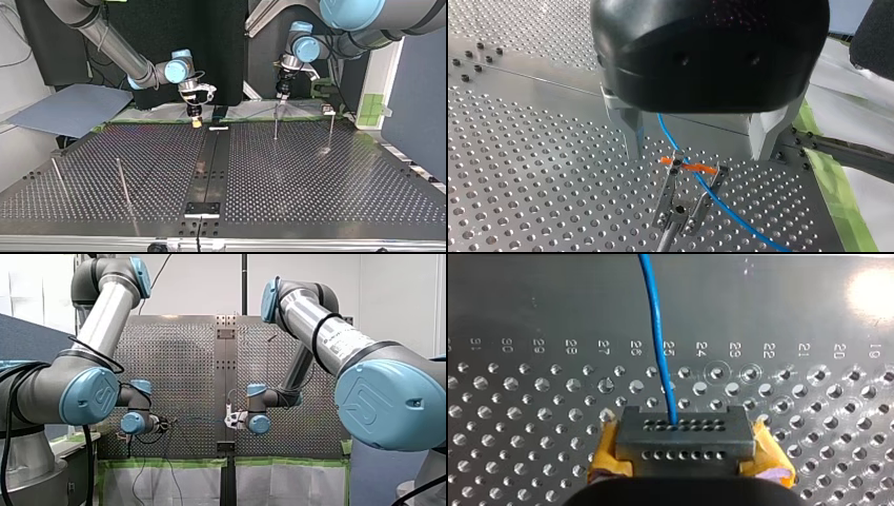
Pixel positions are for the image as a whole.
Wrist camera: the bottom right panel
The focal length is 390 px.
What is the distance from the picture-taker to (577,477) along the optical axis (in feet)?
0.871

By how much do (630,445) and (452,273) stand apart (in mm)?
186

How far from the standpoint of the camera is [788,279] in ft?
0.718

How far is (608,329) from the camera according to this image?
23.6 cm

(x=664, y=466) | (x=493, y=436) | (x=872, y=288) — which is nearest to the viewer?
(x=664, y=466)

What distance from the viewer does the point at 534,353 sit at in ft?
0.800

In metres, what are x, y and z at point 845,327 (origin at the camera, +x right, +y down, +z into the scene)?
(0.100, -0.030, 0.224)

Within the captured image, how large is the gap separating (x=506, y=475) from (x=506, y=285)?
0.127m

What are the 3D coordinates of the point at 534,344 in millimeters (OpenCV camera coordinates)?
(-84, -22, 242)

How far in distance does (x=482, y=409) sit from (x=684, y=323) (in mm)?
144

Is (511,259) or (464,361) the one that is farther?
(464,361)

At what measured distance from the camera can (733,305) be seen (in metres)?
0.225

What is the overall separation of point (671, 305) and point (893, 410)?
0.485 feet

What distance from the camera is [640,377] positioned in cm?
24.2

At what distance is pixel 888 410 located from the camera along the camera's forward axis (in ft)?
0.772

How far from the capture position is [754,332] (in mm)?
229

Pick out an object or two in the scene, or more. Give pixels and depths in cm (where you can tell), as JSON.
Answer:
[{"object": "grey connector block", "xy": [682, 430], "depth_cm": 12.0}, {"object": "blue cable", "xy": [651, 299]}]

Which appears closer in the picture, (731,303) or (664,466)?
(664,466)
